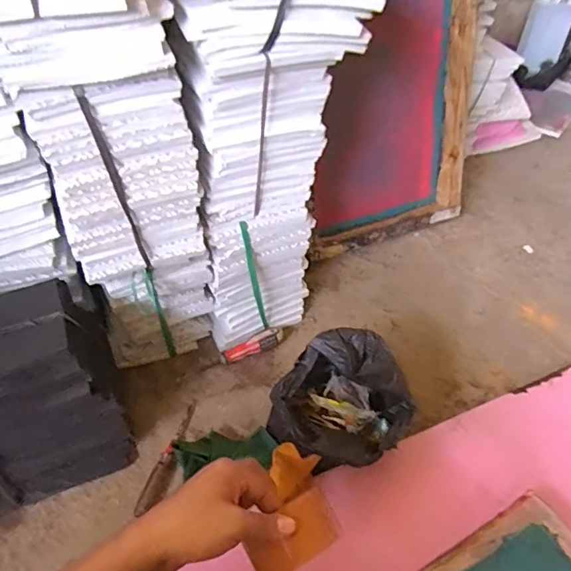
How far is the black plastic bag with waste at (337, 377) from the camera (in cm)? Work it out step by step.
Edge pixels: (371, 330), (279, 442)
True size ~ 19.8 cm
Size in the image = sqrt((371 - 279)**2 + (442 - 330)**2) = 145 px
Focal length ~ 510 px
Distance from the camera = focal length * true size / size in the image = 510 * 19.8 / 145 = 69.6 cm
